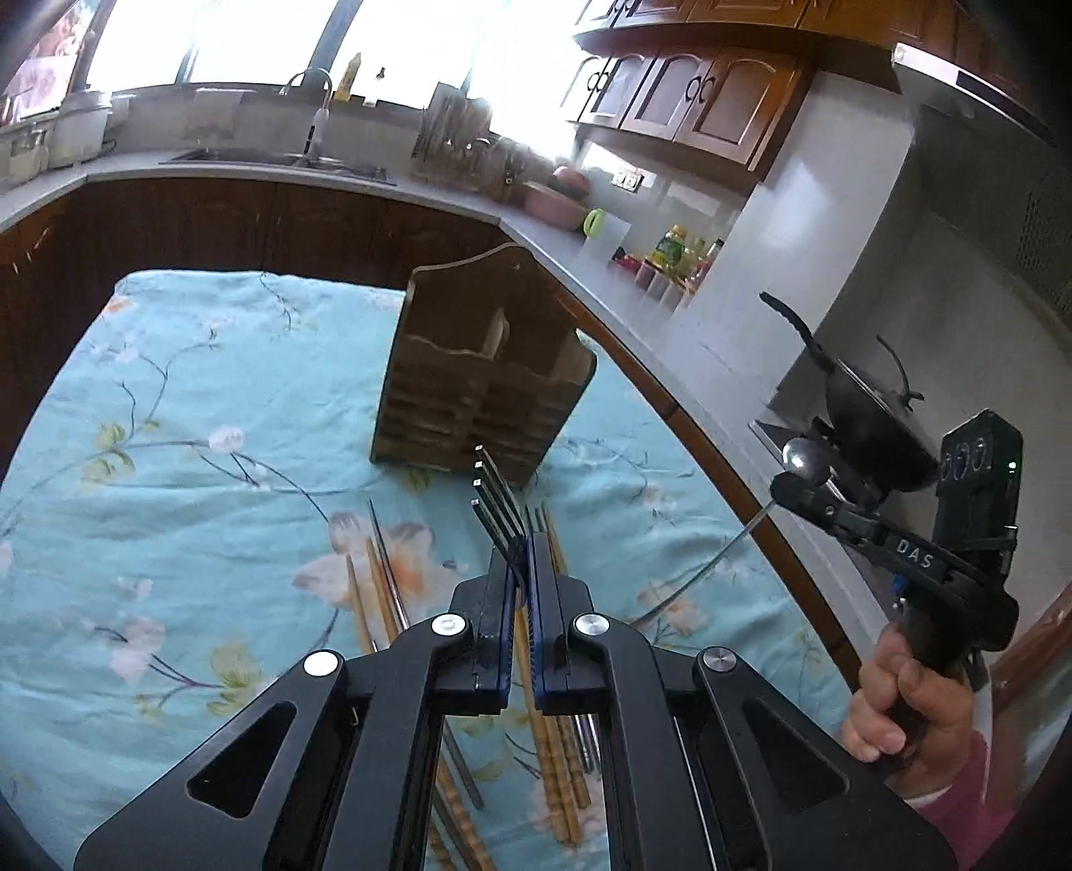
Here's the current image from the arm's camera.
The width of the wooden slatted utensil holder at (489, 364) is 144 mm.
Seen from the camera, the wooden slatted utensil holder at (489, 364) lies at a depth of 282 mm.
